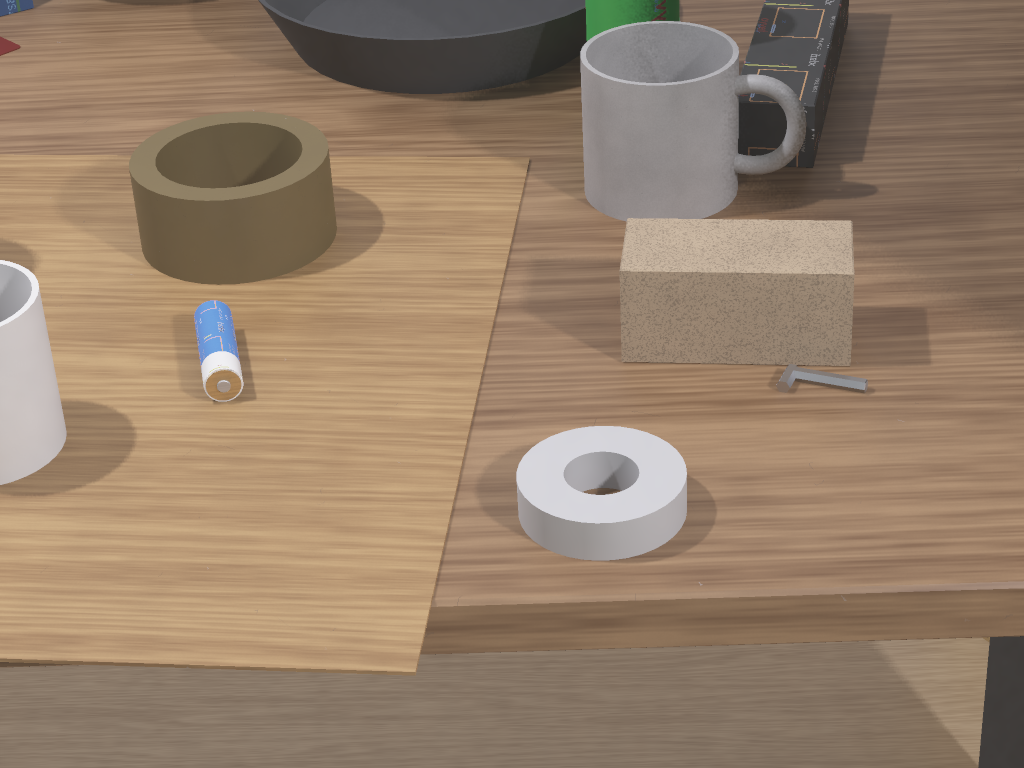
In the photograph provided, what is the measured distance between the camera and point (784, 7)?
4.173 ft

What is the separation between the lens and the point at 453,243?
1.122 meters

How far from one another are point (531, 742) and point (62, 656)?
1283 mm

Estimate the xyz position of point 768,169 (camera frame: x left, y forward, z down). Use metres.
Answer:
(-0.135, 1.136, -0.113)

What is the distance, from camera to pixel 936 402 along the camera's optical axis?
0.977m

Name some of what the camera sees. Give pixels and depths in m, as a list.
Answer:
- mug (671, 123): 1.101 m

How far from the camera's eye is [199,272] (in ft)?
3.592

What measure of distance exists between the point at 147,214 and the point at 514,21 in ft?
1.159

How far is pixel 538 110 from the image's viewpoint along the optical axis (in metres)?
1.257

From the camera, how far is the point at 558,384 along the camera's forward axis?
100.5 cm

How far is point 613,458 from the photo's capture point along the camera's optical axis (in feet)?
3.028

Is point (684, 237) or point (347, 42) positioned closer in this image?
point (684, 237)

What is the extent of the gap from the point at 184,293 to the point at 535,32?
291mm

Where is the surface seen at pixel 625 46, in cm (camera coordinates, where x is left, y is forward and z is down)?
(-6.1, 116.0, -18.1)

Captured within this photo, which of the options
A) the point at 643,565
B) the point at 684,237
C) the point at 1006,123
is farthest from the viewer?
the point at 1006,123

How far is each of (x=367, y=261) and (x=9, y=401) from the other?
0.236 meters

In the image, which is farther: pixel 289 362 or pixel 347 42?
pixel 347 42

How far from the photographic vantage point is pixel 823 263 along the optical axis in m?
0.987
